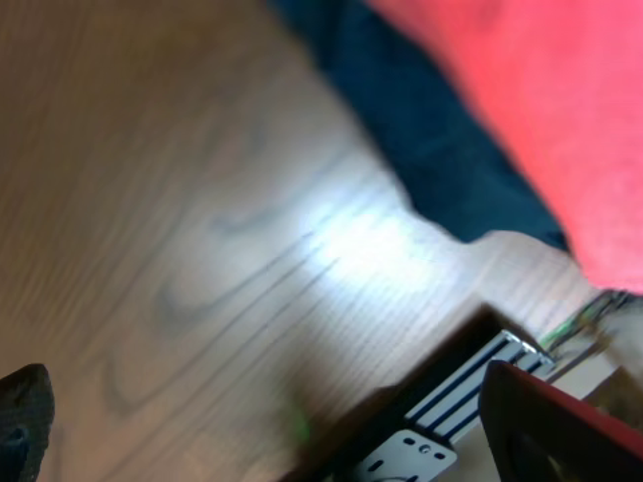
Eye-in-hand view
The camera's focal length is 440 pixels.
Prompt: my fingertips and the red fabric at pixel (571,71), less than 7cm apart?
Response: no

